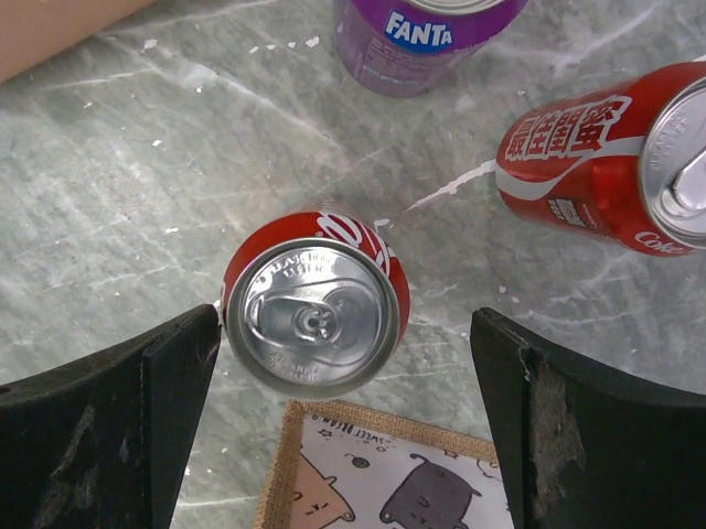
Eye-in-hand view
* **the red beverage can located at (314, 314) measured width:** 0.060 metres
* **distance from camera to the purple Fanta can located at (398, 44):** 0.135 metres
